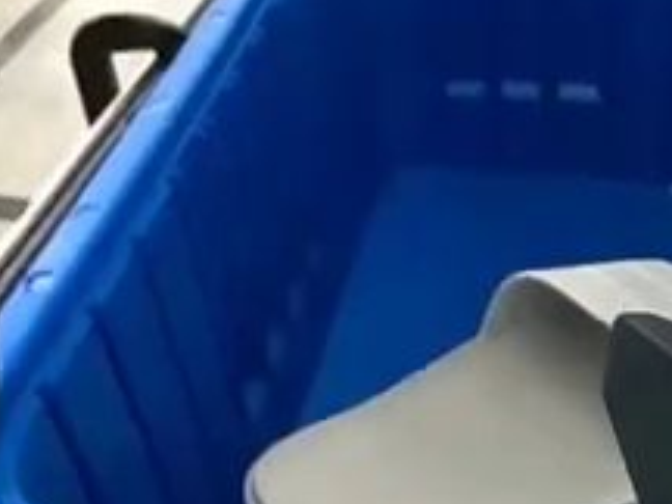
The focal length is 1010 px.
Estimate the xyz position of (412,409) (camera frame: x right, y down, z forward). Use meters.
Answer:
(0.026, 0.055, 0.363)

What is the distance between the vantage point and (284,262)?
463 mm

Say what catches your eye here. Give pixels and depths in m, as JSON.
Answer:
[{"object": "bin", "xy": [163, 340], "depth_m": 0.345}, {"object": "grey slide", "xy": [539, 449], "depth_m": 0.342}]

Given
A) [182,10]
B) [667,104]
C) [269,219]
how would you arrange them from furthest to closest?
1. [182,10]
2. [667,104]
3. [269,219]

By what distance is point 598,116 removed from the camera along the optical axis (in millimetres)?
560

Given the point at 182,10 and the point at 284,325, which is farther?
the point at 182,10

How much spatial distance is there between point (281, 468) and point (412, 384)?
5.9 centimetres

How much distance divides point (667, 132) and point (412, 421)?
0.913 ft

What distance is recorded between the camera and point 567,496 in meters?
0.33

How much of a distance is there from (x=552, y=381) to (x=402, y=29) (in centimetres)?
25.6

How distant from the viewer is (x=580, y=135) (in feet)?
1.87

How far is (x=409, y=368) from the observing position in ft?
1.66

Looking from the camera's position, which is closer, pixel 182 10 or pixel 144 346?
pixel 144 346

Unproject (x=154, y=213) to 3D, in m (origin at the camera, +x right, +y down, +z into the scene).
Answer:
(-0.062, -0.013, 0.335)

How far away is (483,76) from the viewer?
0.56 m

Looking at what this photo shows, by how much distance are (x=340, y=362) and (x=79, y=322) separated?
0.771 ft

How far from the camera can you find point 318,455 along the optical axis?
1.143ft

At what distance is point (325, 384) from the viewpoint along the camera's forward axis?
50.6 centimetres
